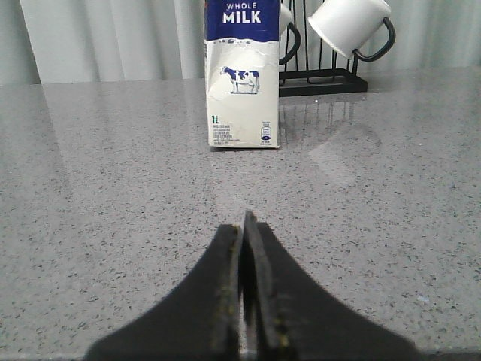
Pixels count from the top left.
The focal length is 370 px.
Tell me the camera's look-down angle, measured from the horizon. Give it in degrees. 27°
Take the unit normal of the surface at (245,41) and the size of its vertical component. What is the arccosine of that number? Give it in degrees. 86°
